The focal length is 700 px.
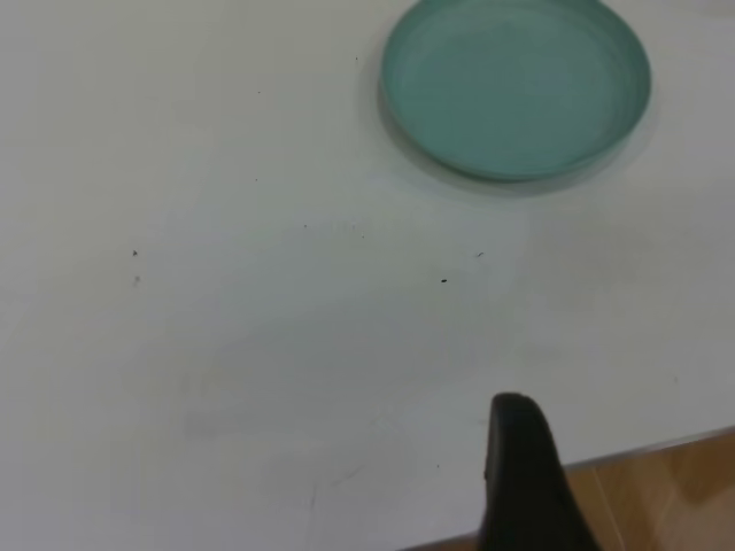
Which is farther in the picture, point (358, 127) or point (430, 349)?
point (358, 127)

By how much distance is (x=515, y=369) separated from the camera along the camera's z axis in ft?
1.454

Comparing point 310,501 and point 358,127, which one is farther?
point 358,127

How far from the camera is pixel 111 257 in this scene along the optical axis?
48.7 centimetres

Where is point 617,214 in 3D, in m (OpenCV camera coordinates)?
(0.169, -0.049, 0.494)

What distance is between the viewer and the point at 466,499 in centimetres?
41.0

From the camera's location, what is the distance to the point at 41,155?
527 millimetres

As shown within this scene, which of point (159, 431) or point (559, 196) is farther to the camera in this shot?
point (559, 196)

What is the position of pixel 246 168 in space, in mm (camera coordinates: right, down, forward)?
(-95, -85, 519)

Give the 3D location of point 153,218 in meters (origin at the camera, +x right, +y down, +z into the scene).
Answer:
(-0.157, -0.046, 0.500)

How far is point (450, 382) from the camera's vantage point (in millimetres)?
440

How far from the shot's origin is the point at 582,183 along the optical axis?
0.506m

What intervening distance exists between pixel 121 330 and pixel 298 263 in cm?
12.3

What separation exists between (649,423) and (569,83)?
26.7 cm

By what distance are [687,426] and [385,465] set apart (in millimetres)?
183

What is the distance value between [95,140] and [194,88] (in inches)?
3.32

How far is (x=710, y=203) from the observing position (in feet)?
1.628

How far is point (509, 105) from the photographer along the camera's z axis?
538 mm

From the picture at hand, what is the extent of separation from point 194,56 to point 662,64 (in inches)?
14.49

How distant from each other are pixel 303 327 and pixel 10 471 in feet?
0.632

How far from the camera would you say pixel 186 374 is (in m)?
0.447
